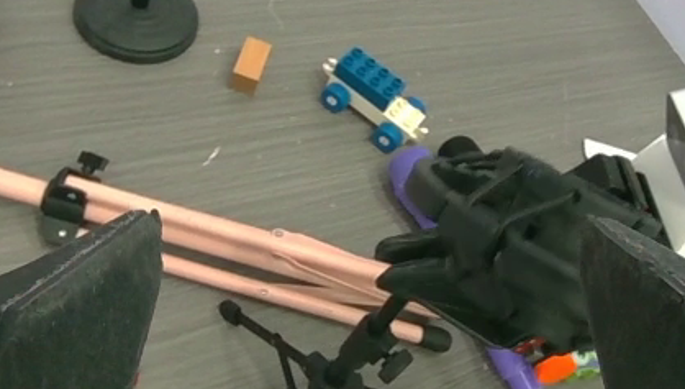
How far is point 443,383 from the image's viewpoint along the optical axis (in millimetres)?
579

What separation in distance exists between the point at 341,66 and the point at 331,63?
2.8 centimetres

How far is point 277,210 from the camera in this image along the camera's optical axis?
0.616 m

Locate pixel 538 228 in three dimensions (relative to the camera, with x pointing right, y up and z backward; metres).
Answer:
(0.092, -0.016, -0.330)

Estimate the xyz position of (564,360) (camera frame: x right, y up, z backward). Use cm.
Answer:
(17.1, -12.7, -54.5)

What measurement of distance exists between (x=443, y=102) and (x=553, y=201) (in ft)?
1.411

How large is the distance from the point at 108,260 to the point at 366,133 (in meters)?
0.574

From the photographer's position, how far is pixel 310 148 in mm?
660

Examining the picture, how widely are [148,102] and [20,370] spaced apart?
562mm

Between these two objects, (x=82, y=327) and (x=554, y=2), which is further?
(x=554, y=2)

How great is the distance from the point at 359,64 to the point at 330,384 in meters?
0.321

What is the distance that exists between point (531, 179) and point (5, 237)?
1.278 feet

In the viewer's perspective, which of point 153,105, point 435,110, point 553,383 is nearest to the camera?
point 553,383

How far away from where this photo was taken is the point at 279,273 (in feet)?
1.818

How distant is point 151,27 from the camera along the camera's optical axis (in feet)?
2.148

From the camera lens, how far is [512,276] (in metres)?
0.327

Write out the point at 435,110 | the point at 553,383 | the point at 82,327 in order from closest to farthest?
the point at 82,327, the point at 553,383, the point at 435,110

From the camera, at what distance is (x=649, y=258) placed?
0.371 ft

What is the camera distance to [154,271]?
0.152 m

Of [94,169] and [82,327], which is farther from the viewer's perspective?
[94,169]

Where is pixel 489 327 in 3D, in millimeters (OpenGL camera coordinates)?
(74, -66, -359)

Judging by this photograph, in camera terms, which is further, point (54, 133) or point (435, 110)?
point (435, 110)

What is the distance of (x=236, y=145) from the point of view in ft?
2.093
